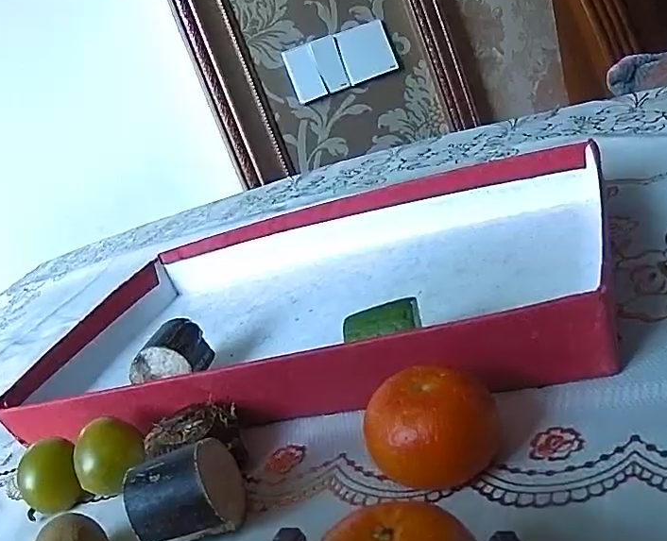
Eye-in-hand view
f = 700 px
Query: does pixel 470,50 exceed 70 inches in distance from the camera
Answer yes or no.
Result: no
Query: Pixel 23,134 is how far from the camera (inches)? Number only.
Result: 40.0
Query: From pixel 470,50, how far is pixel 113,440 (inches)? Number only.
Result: 42.9
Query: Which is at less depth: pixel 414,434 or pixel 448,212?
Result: pixel 414,434
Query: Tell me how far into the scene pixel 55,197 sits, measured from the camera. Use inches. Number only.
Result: 41.4
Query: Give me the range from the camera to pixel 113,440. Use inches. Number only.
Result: 11.1
